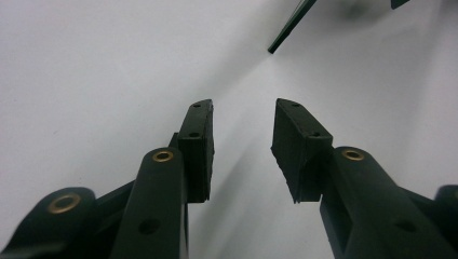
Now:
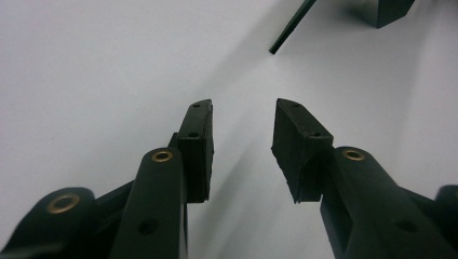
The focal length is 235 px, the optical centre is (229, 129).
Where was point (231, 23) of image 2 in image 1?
[233, 21]
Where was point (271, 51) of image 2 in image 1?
[270, 50]
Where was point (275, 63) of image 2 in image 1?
[275, 62]
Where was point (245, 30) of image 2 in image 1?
[247, 28]
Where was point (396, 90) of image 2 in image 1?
[397, 88]
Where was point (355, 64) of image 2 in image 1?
[356, 62]
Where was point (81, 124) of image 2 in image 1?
[83, 119]
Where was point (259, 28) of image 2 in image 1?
[261, 26]
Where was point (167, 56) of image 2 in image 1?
[169, 53]
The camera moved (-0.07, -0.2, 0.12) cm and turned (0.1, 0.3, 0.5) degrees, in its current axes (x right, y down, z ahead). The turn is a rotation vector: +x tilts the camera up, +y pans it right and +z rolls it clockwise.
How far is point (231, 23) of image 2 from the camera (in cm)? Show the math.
Match in image 1: (233, 21)
Lens distortion: small
Without the rotation = (233, 21) rotated by (-0.1, -0.3, -0.5) degrees = (231, 21)
Disparity in y = 21 - 23 = -2 px, too small to triangulate
Depth by eye ≈ 20.7 cm
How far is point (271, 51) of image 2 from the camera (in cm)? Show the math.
Match in image 1: (270, 50)
Lens distortion: small
Without the rotation = (270, 50) rotated by (-0.1, -0.3, -0.5) degrees = (268, 50)
Disparity in x = 268 - 271 = -3 px, too small to triangulate
Depth by eye ≈ 19.4 cm
